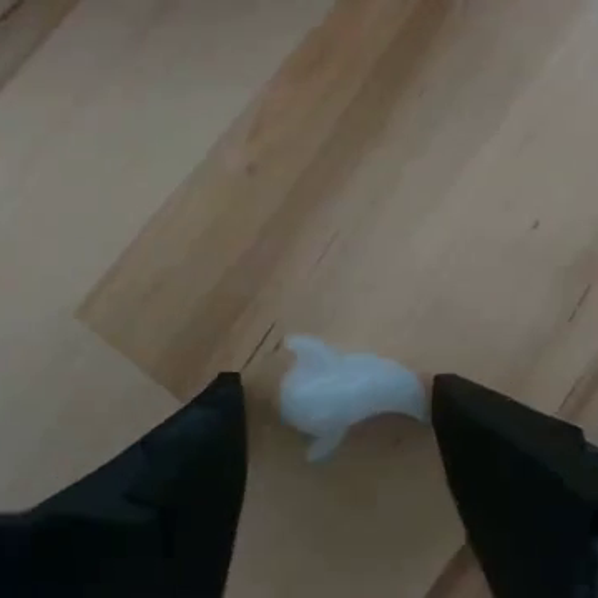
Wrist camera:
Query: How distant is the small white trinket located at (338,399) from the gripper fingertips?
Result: 0.005 metres.
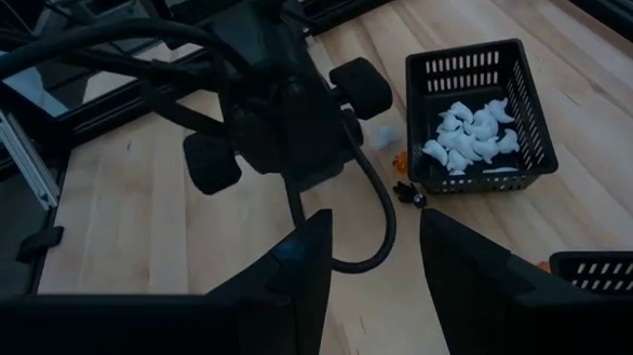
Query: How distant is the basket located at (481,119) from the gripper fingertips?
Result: 0.283 metres.
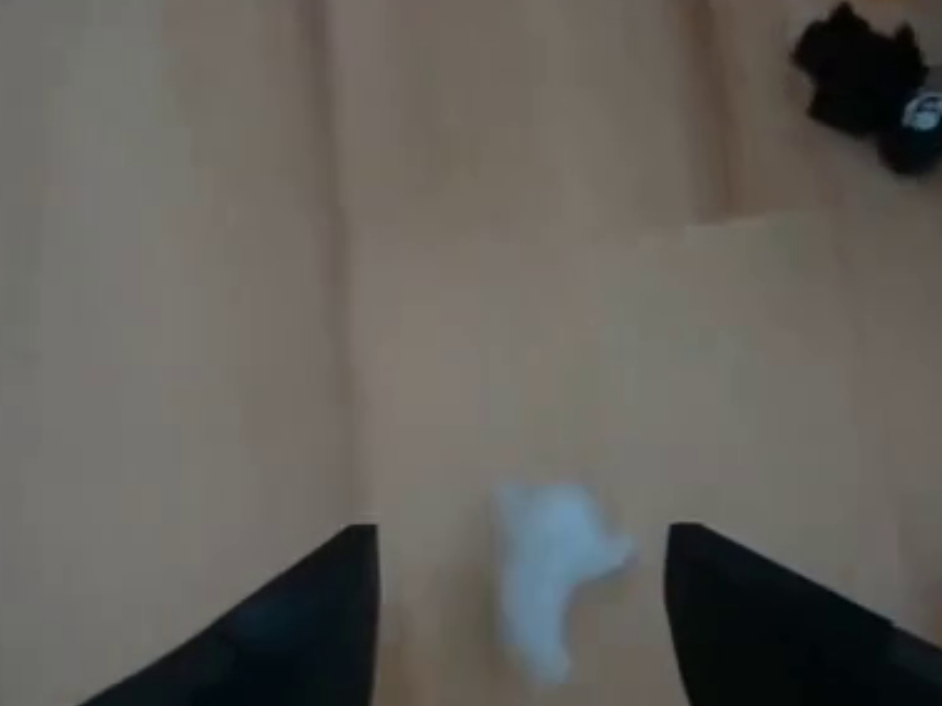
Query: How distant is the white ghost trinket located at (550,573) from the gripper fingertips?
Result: 0.036 metres.
